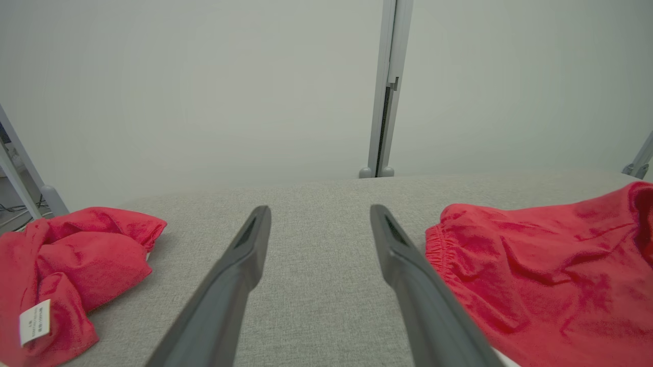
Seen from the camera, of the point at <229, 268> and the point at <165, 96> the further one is the point at <165, 96>.
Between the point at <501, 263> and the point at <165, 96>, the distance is 0.754 meters.
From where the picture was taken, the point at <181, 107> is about 0.637 meters away.
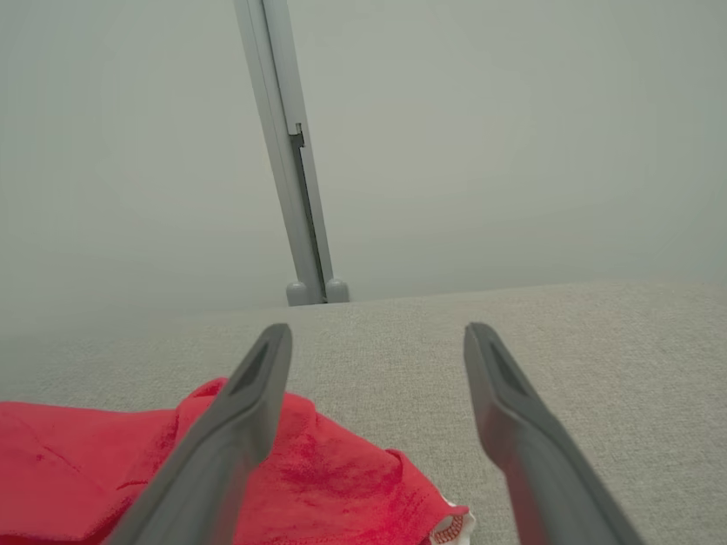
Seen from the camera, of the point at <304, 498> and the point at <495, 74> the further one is the point at <495, 74>.
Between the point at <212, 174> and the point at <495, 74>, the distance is 0.448 meters.
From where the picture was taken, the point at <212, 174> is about 0.692 meters away.
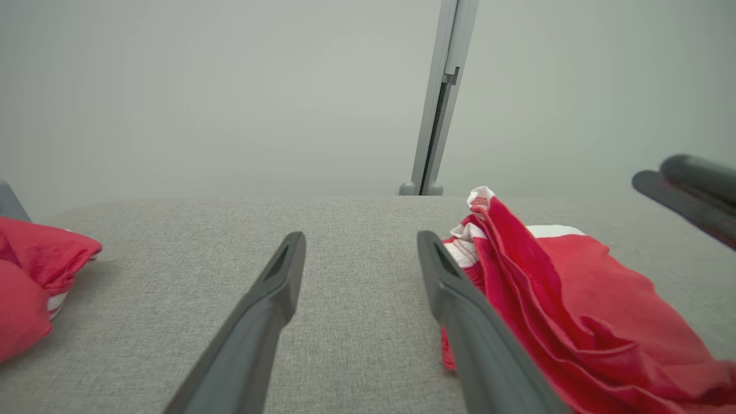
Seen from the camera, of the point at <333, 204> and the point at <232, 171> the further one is the point at <232, 171>.
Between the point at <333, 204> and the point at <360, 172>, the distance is 0.354 meters.
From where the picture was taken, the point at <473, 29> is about 0.541 meters away.
